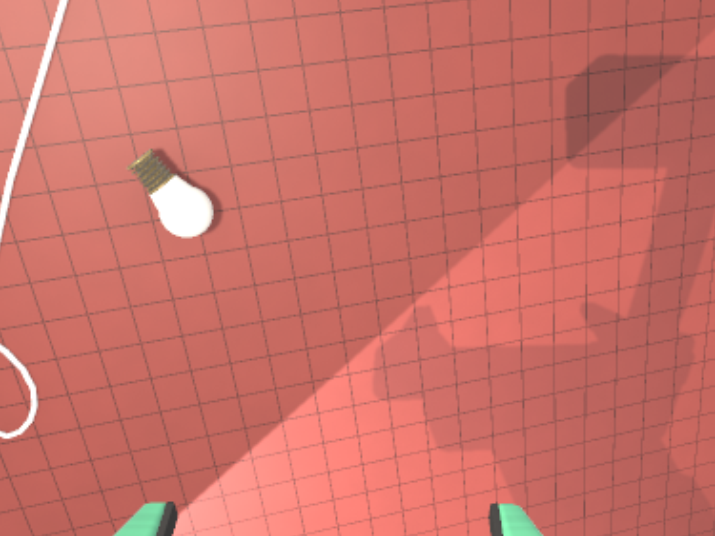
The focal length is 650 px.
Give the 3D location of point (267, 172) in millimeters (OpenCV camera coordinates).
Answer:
(-49, -52, 366)

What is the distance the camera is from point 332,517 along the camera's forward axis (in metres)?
0.45

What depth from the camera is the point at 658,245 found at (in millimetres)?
422

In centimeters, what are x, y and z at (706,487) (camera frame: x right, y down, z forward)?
(27.8, 17.5, 49.9)

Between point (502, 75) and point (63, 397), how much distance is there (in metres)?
0.31

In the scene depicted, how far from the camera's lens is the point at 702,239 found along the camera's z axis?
426 millimetres

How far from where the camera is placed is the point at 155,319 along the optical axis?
38.2cm

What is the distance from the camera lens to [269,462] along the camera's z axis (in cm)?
42.5

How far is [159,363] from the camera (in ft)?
1.28

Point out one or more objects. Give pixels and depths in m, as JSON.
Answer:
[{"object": "bulb", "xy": [174, 197], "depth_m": 0.339}]

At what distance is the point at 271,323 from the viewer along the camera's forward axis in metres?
0.39

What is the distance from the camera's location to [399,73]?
361 mm
